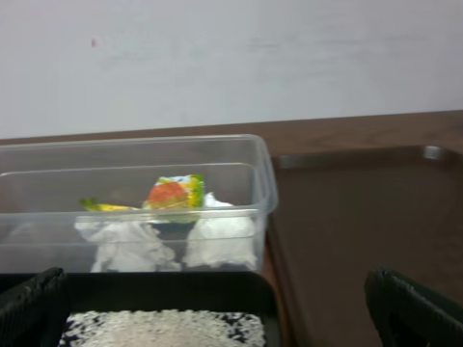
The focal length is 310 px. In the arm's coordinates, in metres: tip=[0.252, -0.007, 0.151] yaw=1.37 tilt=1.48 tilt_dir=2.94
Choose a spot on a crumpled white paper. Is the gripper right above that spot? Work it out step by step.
Crumpled white paper: at (220, 240)
Going straight down, the gripper lands: below the picture
Error right in the picture ≈ -0.001 m
Error up in the picture ≈ 0.131 m
Picture right, in the arm's axes = (cos(yaw), sin(yaw)) = (cos(1.37), sin(1.37)) = (0.199, 0.980)
Picture up, in the arm's axes = (-sin(yaw), cos(yaw)) = (-0.980, 0.199)
Move = error right × picture right + error up × picture up = -0.001 × (0.199, 0.980) + 0.131 × (-0.980, 0.199) = (-0.129, 0.025) m
Goal = tip + move = (0.252, -0.007) + (-0.129, 0.025) = (0.123, 0.018) m
Distance to move = √((-0.129)² + 0.025²) = 0.131 m
Lined up (within 0.02 m)? 0.131 ≥ 0.02, so no
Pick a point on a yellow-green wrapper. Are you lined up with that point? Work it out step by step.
Yellow-green wrapper: at (169, 193)
Going straight down, the gripper lands: below the picture
Error right in the picture ≈ -0.053 m
Error up in the picture ≈ 0.198 m
Picture right, in the arm's axes = (cos(yaw), sin(yaw)) = (cos(1.37), sin(1.37)) = (0.199, 0.980)
Picture up, in the arm's axes = (-sin(yaw), cos(yaw)) = (-0.980, 0.199)
Move = error right × picture right + error up × picture up = -0.053 × (0.199, 0.980) + 0.198 × (-0.980, 0.199) = (-0.205, -0.013) m
Goal = tip + move = (0.252, -0.007) + (-0.205, -0.013) = (0.047, -0.020) m
Distance to move = √((-0.205)² + (-0.013)²) = 0.205 m
Lined up (within 0.02 m)? 0.205 ≥ 0.02, so no
